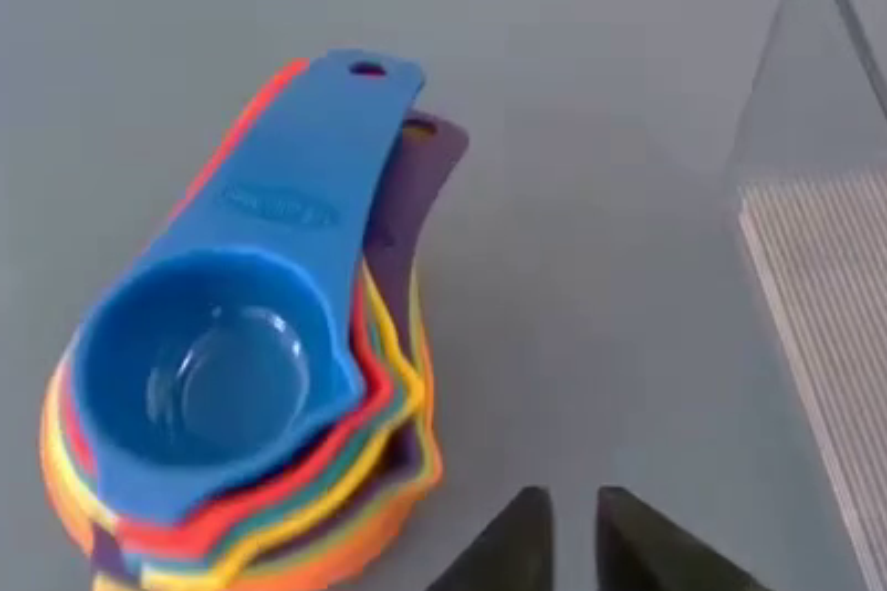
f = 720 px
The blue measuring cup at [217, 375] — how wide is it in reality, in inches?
2.1 inches.

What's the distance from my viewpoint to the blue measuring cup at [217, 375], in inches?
6.5 inches.

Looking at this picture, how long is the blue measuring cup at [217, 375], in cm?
9.5 centimeters.

